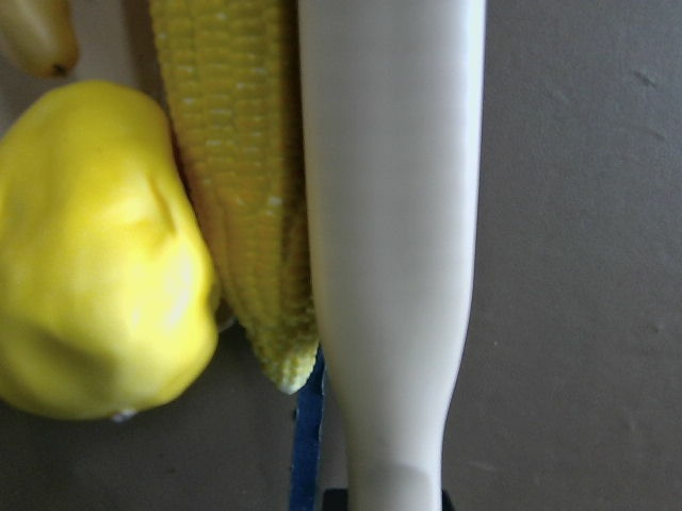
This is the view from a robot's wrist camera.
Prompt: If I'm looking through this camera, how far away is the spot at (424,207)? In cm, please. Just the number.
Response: 9.8

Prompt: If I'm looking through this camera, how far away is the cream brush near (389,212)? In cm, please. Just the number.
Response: 9.8

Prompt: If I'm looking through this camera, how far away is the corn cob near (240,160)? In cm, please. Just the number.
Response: 11.2

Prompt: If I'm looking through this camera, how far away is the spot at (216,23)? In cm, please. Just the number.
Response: 10.5

